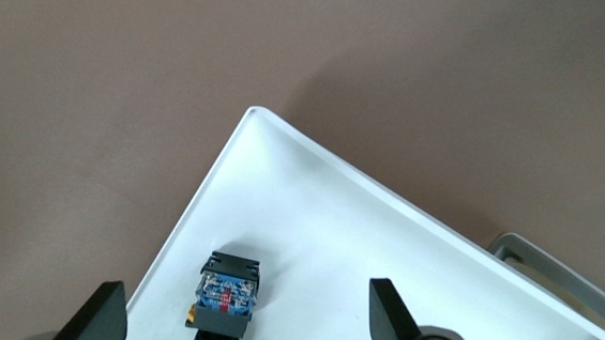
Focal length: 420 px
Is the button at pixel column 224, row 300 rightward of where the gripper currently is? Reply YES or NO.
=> NO.
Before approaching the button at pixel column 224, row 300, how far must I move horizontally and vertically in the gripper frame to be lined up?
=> Left 0.7in / down 1.9in.
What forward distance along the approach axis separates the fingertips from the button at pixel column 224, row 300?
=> Approximately 3.1in.
